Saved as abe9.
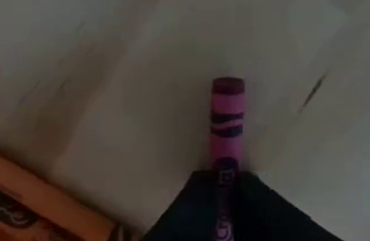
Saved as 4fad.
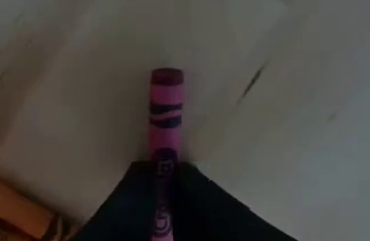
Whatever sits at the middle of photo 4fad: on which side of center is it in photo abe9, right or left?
right
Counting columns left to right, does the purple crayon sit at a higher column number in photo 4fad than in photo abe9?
no
